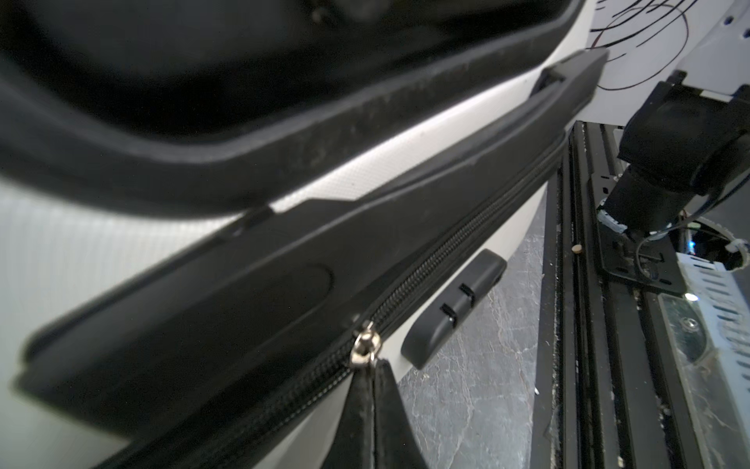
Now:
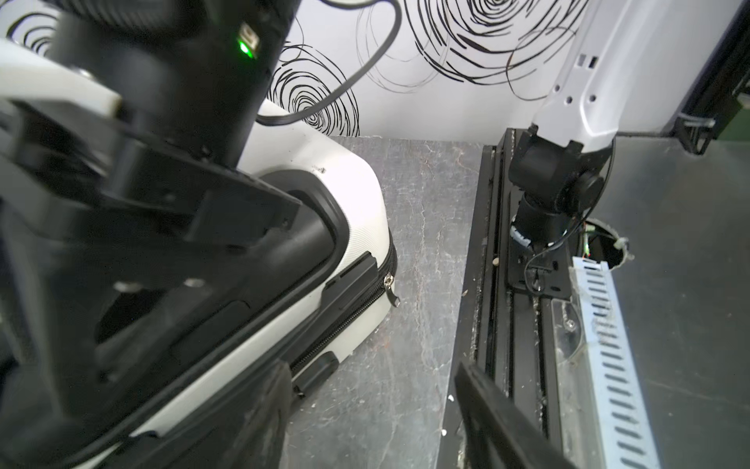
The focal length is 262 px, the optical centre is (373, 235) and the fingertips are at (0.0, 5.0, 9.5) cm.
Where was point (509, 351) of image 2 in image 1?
[608, 345]
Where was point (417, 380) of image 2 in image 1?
[496, 362]
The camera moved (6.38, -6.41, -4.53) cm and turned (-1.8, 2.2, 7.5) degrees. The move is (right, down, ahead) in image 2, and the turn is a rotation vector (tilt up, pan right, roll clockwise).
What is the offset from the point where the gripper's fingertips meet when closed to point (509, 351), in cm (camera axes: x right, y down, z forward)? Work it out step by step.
In image 1: (608, 345)
Lens distortion: small
Without the rotation = (608, 345) rotated by (1.8, -2.2, -7.5) degrees = (599, 303)
Shift in x = 599 - 509 = 90 px
Pixels from centre = 599 - 373 = 226 px
Depth = (focal length × move right - pixels from centre × move ahead) / shift = (262 × 6.38 - 226 × (-4.53)) / 90 = (1671.56 - (-1023.78)) / 90 = 2695.34 / 90 = 29.9 cm
Right of the camera ≈ 15.6 cm
Down from the camera ≈ 12.3 cm
Offset = (right, down, depth) - fingertips = (15.6, 12.3, 29.9) - (0.0, 5.0, 9.5) = (15.6, 7.3, 20.4) cm
Between the fingers? no
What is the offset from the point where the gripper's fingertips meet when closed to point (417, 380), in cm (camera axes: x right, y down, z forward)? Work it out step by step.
In image 1: (496, 362)
Lens distortion: small
Without the rotation = (496, 362) rotated by (1.8, -2.2, -7.5) degrees = (497, 334)
Shift in x = 497 - 417 = 80 px
Pixels from centre = 497 - 373 = 124 px
Depth = (focal length × move right - pixels from centre × move ahead) / shift = (262 × 6.38 - 124 × (-4.53)) / 80 = (1671.56 - (-561.72)) / 80 = 2233.28 / 80 = 27.9 cm
Right of the camera ≈ 4.7 cm
Down from the camera ≈ 14.4 cm
Offset = (right, down, depth) - fingertips = (4.7, 14.4, 27.9) - (0.0, 5.0, 9.5) = (4.7, 9.4, 18.4) cm
Between the fingers? no
